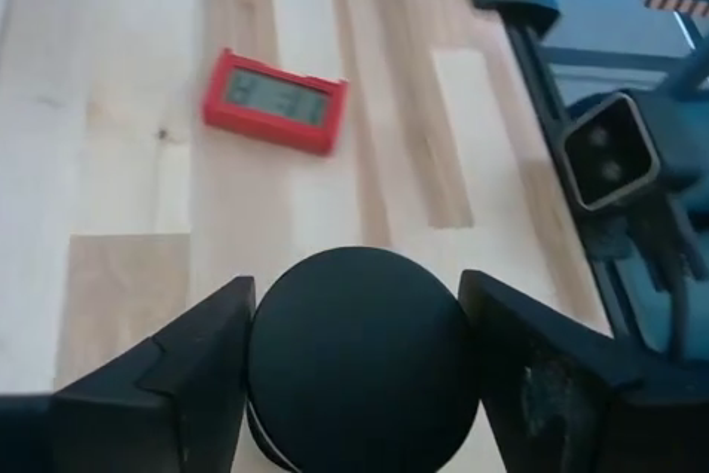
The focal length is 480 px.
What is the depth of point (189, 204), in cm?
20.9
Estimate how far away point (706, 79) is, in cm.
71.1
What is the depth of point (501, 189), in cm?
24.1
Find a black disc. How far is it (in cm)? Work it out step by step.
Location: (363, 378)
Edges: (248, 359), (473, 359)
Apparent size = 473 - 248 = 225 px
Real size ≈ 4.3 cm
Distance = focal length · real size / apparent size = 480 · 4.3 / 225 = 9.2 cm
